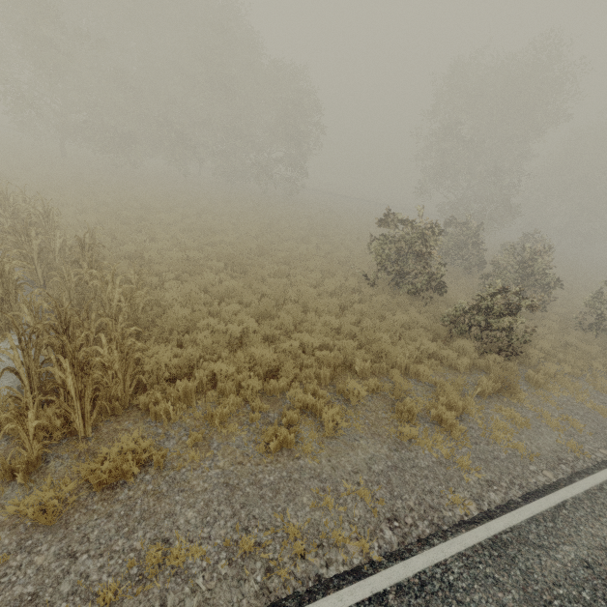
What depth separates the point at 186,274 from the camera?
1091cm

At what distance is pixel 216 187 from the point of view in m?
31.4

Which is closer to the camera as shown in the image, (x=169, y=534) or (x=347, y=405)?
(x=169, y=534)

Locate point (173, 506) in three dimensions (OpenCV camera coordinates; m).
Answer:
(-1.80, 2.81, 4.26)

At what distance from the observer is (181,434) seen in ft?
17.4

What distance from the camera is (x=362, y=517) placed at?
469 centimetres

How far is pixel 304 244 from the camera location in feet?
61.5

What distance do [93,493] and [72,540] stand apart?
1.88 feet

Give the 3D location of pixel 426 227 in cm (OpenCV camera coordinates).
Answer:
(513, -316, 1290)

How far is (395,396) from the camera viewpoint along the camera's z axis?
7381 millimetres

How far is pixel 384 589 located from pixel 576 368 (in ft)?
36.6

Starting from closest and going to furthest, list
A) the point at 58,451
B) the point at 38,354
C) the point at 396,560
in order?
1. the point at 396,560
2. the point at 58,451
3. the point at 38,354

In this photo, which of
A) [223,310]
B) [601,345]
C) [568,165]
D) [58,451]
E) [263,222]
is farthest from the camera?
[568,165]

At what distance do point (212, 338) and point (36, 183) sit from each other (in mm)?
18231

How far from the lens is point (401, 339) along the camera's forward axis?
10.4 meters

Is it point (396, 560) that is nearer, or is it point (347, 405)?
point (396, 560)

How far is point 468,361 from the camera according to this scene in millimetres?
9248

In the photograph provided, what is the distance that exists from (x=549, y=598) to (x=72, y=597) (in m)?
5.77

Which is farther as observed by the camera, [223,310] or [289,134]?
[289,134]

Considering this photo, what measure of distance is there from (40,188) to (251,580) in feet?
65.6

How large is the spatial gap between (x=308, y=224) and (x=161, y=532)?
21.9m

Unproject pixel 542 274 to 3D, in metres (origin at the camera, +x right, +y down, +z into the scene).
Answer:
(11.27, -1.34, 14.60)
